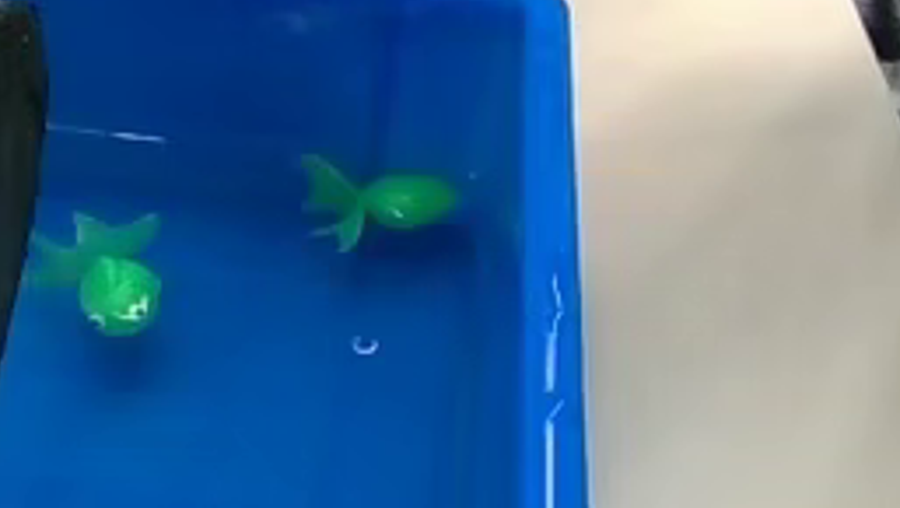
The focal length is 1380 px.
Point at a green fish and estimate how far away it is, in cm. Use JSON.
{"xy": [400, 201], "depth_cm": 33.5}
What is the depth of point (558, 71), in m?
0.300
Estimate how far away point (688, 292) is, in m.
0.357
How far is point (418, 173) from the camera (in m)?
0.339
